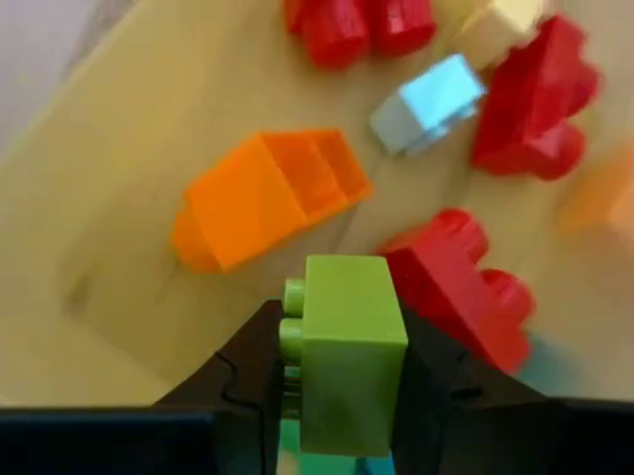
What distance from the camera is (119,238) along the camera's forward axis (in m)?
0.16

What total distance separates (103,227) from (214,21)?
101 millimetres

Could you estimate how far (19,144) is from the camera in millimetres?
158

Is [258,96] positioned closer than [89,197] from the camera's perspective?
No

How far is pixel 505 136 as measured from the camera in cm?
18.9

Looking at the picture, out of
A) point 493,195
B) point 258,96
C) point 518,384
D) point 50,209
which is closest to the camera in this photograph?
point 518,384

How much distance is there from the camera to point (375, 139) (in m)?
0.20

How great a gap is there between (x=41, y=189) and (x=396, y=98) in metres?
0.14

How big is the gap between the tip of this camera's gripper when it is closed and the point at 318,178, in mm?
52

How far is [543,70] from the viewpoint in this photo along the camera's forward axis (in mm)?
183

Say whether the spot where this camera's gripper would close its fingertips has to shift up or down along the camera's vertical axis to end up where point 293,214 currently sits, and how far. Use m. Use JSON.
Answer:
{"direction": "up", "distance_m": 0.027}

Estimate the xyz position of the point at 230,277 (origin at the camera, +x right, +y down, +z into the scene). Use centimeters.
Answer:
(-3.6, 1.6, 17.3)

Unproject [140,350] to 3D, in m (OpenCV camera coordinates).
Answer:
(-0.069, 0.044, 0.161)

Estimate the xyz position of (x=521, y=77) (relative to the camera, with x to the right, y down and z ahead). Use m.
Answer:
(0.088, -0.069, 0.192)

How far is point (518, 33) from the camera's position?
18.5 cm

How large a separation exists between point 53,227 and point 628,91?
289mm

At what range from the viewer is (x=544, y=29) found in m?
0.19

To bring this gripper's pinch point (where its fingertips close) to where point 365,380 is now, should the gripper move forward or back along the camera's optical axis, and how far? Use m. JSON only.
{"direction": "back", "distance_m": 0.029}

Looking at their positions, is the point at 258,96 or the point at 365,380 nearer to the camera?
the point at 365,380

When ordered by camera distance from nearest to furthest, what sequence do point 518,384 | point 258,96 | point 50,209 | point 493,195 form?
point 518,384 < point 50,209 < point 258,96 < point 493,195

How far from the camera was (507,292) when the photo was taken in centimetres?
17.5

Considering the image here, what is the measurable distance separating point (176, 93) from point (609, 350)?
0.773ft

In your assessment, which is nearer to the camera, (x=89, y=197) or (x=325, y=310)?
(x=325, y=310)

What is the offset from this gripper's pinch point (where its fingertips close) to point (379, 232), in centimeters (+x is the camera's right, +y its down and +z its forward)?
(2.5, -2.2, 8.2)

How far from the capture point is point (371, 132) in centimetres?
19.6

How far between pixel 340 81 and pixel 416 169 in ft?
0.17

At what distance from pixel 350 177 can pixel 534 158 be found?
0.08 meters
